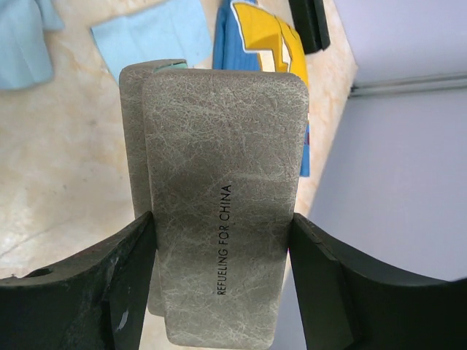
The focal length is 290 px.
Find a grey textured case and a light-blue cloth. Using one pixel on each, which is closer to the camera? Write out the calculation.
Grey textured case: at (224, 129), depth: about 11.0 cm
Light-blue cloth: at (168, 30), depth: about 29.8 cm
Depths: 11.0 < 29.8
Closer to the camera: grey textured case
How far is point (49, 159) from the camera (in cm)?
23.4
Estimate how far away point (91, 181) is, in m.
0.260
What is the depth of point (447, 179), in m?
0.529
